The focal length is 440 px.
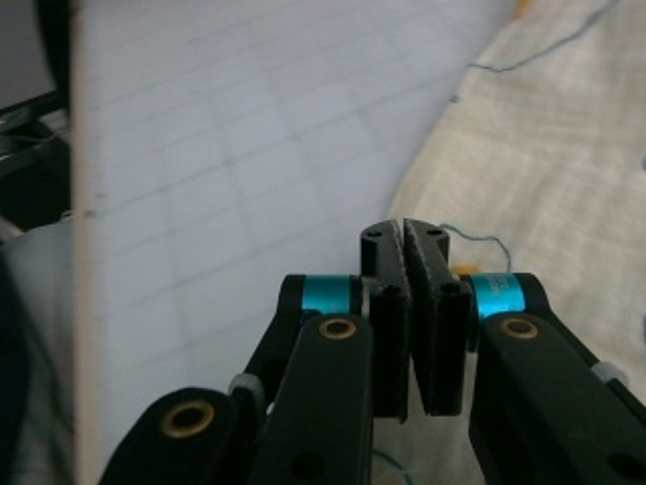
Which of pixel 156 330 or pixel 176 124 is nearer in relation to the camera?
pixel 156 330

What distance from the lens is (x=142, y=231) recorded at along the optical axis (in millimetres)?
143

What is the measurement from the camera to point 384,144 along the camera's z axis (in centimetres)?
14.0

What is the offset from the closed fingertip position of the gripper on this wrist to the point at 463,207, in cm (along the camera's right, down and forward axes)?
(2.3, -1.6, 1.0)

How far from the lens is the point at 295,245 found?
0.127 m

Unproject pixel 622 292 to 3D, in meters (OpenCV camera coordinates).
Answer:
(0.072, 0.012, 0.099)

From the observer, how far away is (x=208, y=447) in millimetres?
51

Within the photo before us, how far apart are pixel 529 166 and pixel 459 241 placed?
0.033 m

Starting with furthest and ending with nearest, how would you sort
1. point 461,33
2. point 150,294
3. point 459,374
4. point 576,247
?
1. point 461,33
2. point 150,294
3. point 576,247
4. point 459,374

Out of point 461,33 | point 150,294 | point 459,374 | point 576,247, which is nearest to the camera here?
point 459,374

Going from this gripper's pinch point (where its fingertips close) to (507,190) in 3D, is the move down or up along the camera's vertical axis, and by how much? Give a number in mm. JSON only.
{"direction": "up", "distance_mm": 21}

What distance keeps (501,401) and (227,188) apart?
0.109 metres

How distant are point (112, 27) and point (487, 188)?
198 mm

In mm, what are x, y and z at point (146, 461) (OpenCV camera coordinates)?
(-19, 24, 49)

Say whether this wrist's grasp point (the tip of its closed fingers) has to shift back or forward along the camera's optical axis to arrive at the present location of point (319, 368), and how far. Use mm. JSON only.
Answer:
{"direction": "back", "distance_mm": 51}

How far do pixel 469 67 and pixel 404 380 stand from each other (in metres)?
0.119

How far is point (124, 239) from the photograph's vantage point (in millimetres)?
143

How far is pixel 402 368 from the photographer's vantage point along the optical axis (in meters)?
0.078

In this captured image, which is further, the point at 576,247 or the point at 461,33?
the point at 461,33

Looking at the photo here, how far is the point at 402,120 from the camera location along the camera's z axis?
0.144 metres

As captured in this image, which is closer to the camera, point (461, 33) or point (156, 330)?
point (156, 330)

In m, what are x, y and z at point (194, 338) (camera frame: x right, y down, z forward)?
(-0.034, 0.025, 0.119)

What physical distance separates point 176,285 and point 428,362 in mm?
81

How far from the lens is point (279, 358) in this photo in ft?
0.240

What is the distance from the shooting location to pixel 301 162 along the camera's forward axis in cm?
14.4

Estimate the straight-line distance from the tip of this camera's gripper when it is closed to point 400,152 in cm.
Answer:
4.4

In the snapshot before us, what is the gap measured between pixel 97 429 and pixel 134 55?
15.9 centimetres
